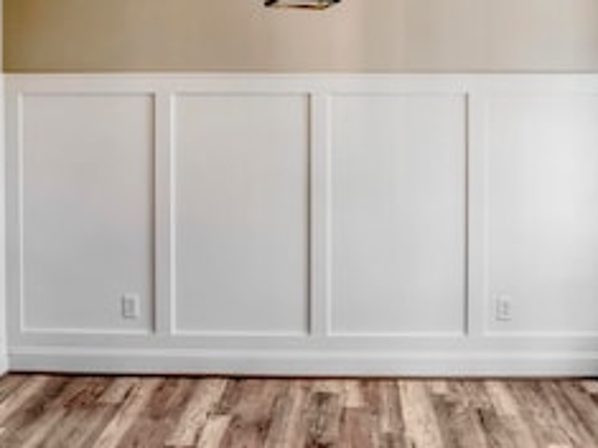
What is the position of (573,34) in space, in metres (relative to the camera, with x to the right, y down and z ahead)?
(1.55, -1.07, 4.22)

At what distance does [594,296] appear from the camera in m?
4.42

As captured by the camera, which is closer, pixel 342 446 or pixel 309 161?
pixel 342 446

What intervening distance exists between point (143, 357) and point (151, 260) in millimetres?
546

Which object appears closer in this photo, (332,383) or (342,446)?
(342,446)

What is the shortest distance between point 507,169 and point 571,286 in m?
0.75

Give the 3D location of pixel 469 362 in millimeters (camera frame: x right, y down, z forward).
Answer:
(961, 754, 4476)

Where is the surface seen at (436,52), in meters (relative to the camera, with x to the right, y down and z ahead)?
(0.78, -0.97, 4.27)

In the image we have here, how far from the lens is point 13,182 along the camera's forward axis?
4504 millimetres

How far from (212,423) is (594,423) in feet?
5.99

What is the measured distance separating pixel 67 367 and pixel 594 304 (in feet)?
9.84

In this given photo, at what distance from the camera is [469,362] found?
448 centimetres

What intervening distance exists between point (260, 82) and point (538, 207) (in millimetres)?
1706

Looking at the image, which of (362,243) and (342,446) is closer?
(342,446)

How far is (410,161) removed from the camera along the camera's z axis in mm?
4354

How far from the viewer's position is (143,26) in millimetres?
4340

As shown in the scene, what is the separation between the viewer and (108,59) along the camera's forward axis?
4374 mm

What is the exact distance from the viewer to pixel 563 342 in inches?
175

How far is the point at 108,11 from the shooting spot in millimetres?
4343

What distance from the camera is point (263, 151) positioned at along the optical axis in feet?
14.4

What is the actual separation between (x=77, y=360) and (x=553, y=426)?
102 inches
